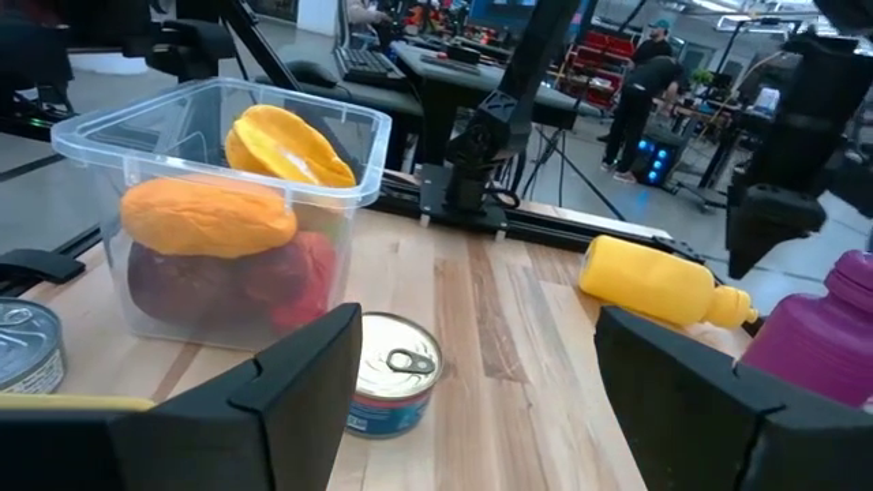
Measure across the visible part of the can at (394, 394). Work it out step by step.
Physical span ≈ 8.5 cm
Edges: (388, 437), (405, 320)
Span in pixels = √((405 − 388)² + (437 − 320)²) = 118 px
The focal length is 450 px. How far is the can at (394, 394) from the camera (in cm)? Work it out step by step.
Distance = focal length × physical span / span in pixels = 450 × 8.5 / 118 = 32.4 cm
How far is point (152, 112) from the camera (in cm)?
35.1
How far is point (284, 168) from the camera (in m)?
0.299
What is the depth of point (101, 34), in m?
0.424
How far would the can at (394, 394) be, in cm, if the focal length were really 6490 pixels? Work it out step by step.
Distance = focal length × physical span / span in pixels = 6490 × 8.5 / 118 = 467.5 cm
